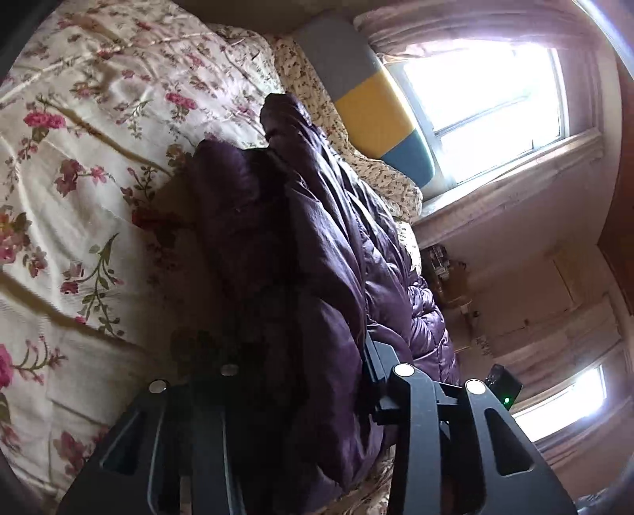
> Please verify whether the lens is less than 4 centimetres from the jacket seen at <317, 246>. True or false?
False.
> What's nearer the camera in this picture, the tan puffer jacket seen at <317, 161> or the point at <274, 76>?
I can't answer that: there isn't a tan puffer jacket in the photo.
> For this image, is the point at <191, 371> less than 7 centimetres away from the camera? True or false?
False.
